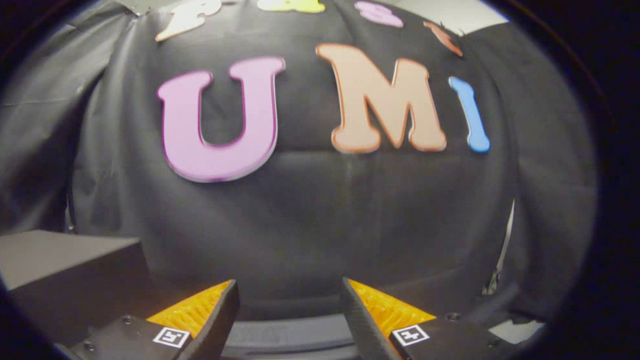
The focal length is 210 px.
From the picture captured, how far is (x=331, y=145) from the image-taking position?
16.97 inches

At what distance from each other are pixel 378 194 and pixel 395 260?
0.20 m

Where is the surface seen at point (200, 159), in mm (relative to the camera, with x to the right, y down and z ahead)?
(-251, -56, 396)

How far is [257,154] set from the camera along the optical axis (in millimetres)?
410

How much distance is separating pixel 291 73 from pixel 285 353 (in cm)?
60.4

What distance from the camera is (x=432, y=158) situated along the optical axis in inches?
19.06

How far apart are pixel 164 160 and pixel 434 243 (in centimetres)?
71.5

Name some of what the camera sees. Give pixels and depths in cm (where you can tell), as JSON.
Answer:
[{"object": "dark grey top-loading washing machine", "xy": [290, 355], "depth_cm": 19.5}, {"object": "plain grey box-shaped block", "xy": [65, 268]}]

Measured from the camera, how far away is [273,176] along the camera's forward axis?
41.7cm

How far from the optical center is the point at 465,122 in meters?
0.53

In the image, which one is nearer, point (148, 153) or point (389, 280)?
point (148, 153)

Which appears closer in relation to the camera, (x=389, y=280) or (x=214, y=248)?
(x=214, y=248)

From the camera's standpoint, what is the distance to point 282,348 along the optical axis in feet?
0.68

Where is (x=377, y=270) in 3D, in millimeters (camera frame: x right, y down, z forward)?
(148, 248, 461)

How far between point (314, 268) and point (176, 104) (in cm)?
54.9

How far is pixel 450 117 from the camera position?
50.9 centimetres

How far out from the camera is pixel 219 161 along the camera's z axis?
401 millimetres
